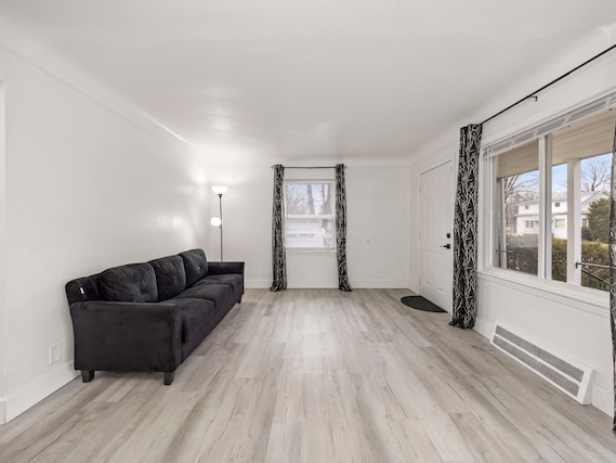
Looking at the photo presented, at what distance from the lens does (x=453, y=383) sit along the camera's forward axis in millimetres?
2348

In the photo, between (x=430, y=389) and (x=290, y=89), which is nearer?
(x=430, y=389)

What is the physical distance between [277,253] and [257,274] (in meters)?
0.67

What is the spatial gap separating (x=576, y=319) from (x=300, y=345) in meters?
2.34

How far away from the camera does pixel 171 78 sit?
8.64 feet

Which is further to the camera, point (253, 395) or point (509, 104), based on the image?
point (509, 104)

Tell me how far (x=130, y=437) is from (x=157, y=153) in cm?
314

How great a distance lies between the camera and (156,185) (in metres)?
3.85

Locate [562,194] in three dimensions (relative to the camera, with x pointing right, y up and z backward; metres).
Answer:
(2.23, 0.32, -2.59)

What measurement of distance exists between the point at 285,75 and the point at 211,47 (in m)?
0.63

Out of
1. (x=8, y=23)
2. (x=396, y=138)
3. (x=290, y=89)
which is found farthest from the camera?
(x=396, y=138)

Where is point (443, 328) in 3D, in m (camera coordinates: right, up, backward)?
(1.65, -1.17, -3.62)

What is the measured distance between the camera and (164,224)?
4.06m

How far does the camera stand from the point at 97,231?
280cm

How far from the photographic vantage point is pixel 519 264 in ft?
10.1

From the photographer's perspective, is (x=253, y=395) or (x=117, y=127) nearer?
(x=253, y=395)

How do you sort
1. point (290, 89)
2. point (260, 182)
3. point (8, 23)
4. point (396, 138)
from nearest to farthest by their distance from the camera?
point (8, 23), point (290, 89), point (396, 138), point (260, 182)

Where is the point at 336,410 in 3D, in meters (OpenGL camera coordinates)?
(0.19, -1.20, -2.02)

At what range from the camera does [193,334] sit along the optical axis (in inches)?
106

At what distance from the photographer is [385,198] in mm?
5852

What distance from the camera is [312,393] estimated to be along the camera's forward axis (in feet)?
7.35

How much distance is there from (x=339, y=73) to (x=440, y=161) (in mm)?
2604

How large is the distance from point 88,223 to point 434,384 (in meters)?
3.20
